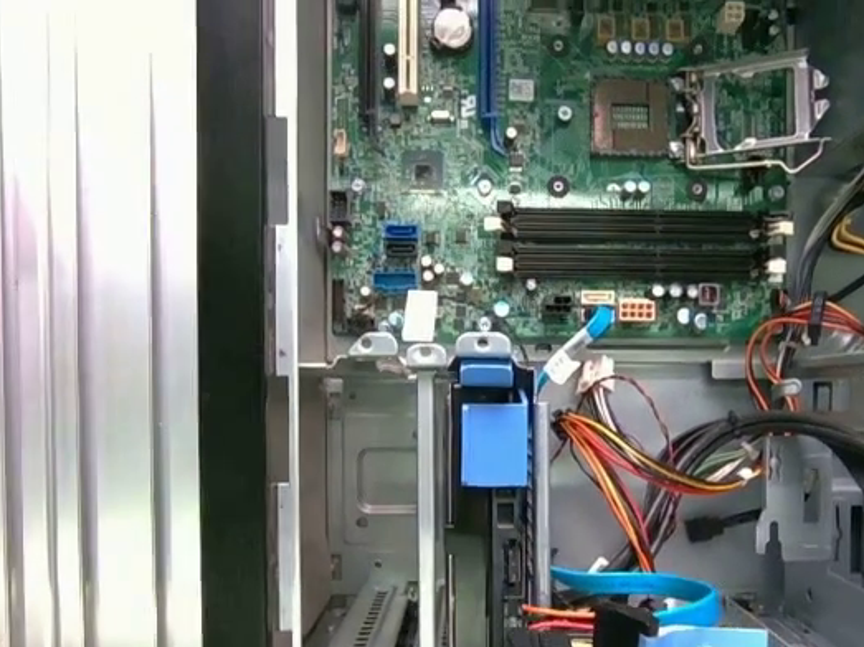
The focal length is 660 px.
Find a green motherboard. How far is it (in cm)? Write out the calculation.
Pixel: (527, 131)
Edges: (329, 171), (782, 171)
Size in pixels = 782 - 329 = 453 px
Physical size ~ 24.3 cm
Distance = focal length * physical size / size in pixels = 660 * 24.3 / 453 = 35.4 cm
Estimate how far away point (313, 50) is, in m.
0.313
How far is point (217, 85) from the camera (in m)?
0.185
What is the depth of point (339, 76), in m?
0.342
